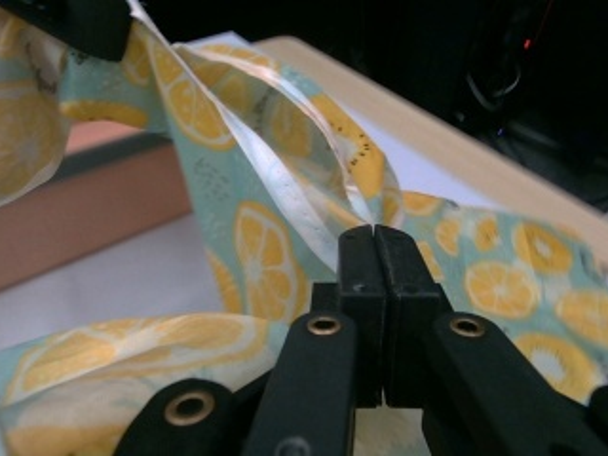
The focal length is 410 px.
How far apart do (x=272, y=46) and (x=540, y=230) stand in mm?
465

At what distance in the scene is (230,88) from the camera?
0.514 feet

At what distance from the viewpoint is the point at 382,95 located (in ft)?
1.696

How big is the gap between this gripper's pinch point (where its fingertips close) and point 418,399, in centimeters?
4.4

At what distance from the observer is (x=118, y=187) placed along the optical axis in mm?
283

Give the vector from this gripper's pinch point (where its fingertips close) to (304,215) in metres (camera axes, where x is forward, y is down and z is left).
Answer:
(0.005, -0.010, 0.016)

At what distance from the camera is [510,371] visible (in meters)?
0.056

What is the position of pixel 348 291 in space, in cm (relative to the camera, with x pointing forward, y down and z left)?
(7.5, 1.2, -0.8)

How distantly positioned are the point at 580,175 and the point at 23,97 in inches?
72.29

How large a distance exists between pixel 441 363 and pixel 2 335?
0.977ft

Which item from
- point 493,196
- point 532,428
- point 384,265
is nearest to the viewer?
point 532,428

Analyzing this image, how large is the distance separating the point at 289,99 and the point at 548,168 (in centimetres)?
173.2

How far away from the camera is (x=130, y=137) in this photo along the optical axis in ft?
0.870

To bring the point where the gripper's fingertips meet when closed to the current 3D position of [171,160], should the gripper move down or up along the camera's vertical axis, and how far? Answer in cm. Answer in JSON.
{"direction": "up", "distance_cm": 5.4}

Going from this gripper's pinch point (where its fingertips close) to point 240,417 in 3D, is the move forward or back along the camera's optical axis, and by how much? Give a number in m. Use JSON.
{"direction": "back", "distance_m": 0.053}

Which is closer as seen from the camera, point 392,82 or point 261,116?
point 261,116

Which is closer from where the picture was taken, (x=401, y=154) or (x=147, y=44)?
(x=147, y=44)

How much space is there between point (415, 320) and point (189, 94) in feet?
0.345

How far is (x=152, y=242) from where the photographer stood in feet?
1.058

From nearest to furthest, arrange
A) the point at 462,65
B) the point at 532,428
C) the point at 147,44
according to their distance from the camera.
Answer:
the point at 532,428 < the point at 147,44 < the point at 462,65

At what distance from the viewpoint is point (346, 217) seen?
0.390 feet

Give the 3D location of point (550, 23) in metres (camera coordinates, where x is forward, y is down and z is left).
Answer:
(1.390, -0.720, -0.866)

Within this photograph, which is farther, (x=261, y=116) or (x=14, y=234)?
(x=14, y=234)

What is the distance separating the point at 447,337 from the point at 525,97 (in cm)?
180.9

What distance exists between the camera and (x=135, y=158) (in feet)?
0.907

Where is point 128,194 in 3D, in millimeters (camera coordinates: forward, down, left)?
(292, -23, 121)

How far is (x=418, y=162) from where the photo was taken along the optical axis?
39.5 cm
